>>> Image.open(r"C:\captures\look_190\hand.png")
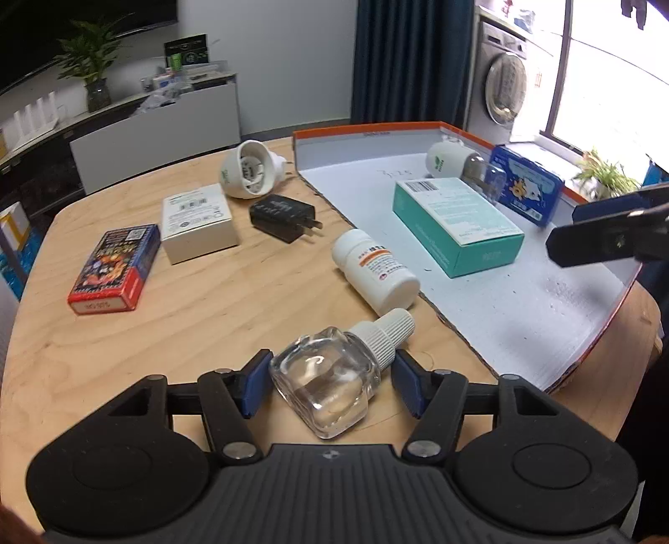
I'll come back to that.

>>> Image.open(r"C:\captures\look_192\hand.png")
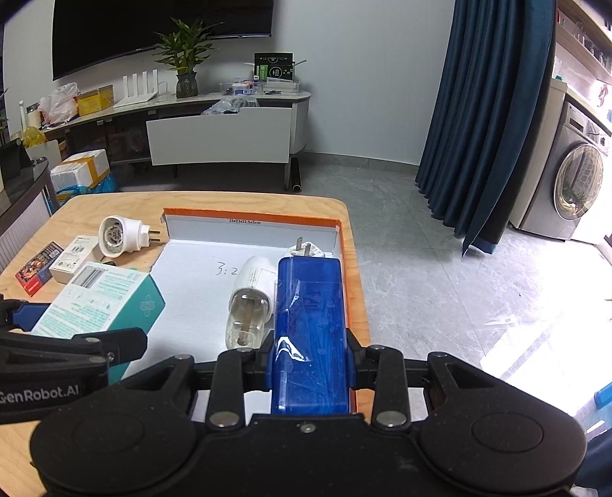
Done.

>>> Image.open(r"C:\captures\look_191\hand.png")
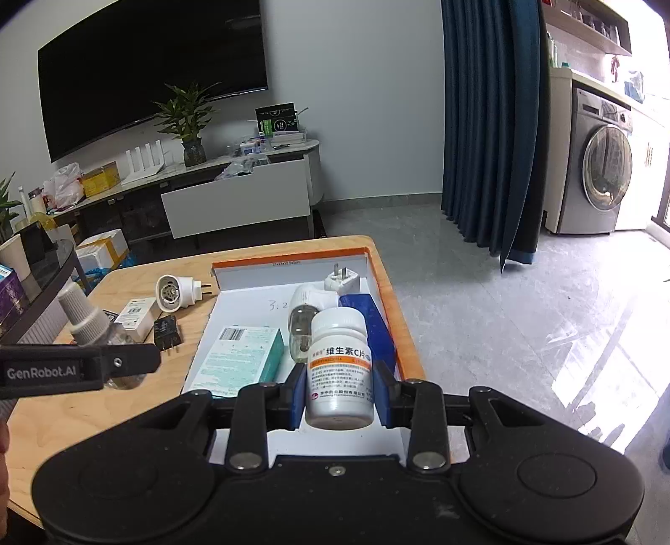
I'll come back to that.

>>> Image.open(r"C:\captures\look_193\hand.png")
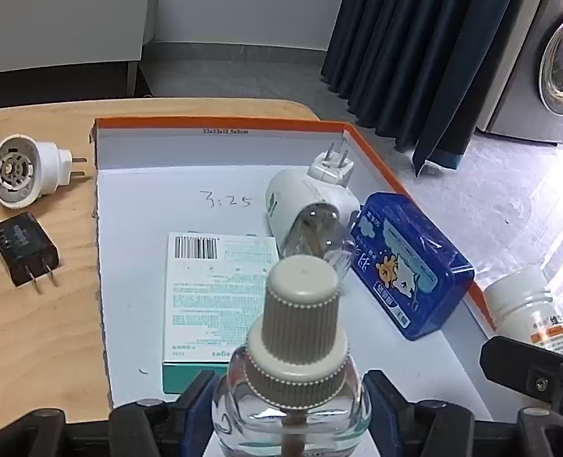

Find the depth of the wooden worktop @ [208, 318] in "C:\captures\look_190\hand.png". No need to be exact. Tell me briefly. I'd say 19 cm.
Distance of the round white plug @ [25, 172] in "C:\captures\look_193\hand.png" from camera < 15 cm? no
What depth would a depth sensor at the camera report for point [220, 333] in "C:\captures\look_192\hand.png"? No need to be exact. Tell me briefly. 26 cm or so.
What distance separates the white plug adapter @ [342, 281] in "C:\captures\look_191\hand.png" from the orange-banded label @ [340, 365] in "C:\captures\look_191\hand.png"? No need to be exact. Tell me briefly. About 26 cm apart.
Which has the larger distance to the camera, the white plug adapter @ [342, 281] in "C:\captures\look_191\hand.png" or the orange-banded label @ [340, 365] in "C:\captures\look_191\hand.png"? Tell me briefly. the white plug adapter
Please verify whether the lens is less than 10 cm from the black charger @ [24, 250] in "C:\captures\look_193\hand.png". no
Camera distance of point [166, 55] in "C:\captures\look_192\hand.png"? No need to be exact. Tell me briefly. Approximately 93 cm.
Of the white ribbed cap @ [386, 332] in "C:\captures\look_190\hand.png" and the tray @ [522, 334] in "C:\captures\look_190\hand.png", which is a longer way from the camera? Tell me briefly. That's the tray.
